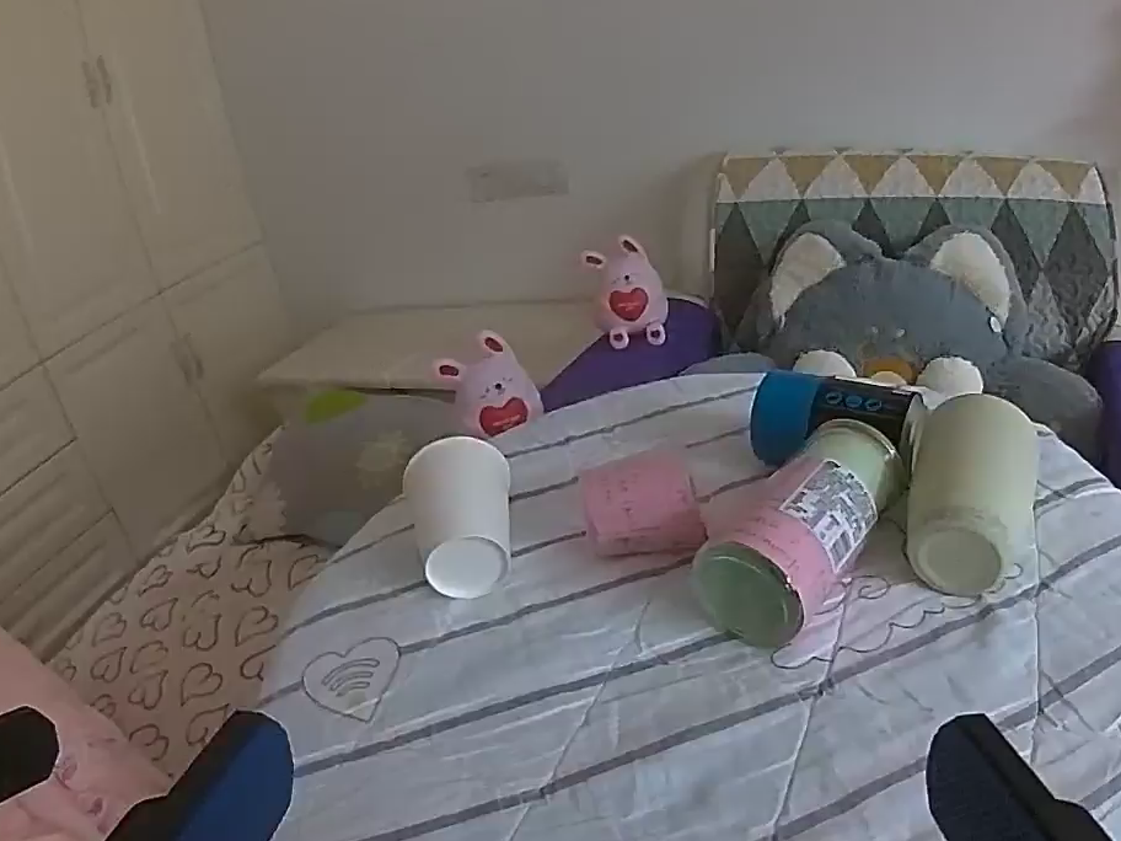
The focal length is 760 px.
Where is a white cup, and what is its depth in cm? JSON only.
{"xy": [460, 476], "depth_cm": 46.7}
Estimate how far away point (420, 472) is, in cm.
47.8
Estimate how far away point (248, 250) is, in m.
1.95
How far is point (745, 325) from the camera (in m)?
1.18
